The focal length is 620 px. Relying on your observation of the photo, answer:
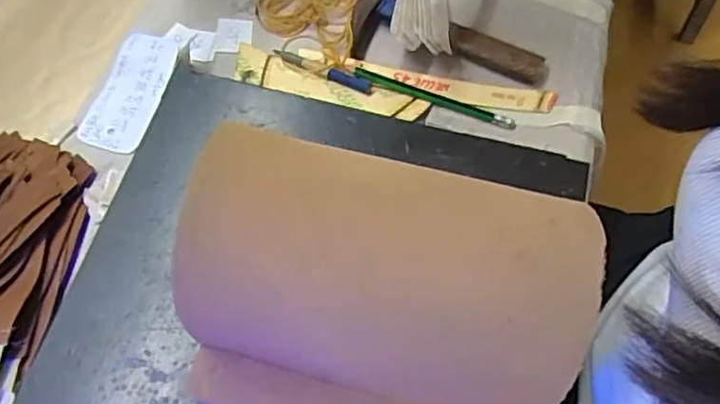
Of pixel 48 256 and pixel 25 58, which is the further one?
pixel 25 58

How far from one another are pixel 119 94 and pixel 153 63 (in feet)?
0.121

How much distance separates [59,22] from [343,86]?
0.849ft

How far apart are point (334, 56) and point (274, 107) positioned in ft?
0.289

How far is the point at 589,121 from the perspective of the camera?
0.484m

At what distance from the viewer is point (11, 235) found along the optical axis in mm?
414

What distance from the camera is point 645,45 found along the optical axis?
1417 millimetres

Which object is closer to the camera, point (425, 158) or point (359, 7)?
point (425, 158)

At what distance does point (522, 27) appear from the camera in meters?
0.523

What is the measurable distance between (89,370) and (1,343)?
66 millimetres

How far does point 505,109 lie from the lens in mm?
485

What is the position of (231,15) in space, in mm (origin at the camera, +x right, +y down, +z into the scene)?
(-114, -164, 529)

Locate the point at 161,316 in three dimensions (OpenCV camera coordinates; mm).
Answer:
(-123, 70, 379)

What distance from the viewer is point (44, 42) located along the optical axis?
1.685 ft

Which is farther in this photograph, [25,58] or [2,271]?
[25,58]

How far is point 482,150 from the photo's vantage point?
432mm

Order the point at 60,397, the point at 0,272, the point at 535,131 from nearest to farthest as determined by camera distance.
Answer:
the point at 60,397
the point at 0,272
the point at 535,131

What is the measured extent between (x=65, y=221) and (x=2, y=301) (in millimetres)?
68

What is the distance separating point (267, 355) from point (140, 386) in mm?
82

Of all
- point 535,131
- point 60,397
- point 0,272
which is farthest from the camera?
point 535,131

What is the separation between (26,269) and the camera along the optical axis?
1.352 feet

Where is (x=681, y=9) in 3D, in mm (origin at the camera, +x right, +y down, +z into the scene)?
(698, -422, 1350)

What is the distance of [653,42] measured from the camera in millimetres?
1414
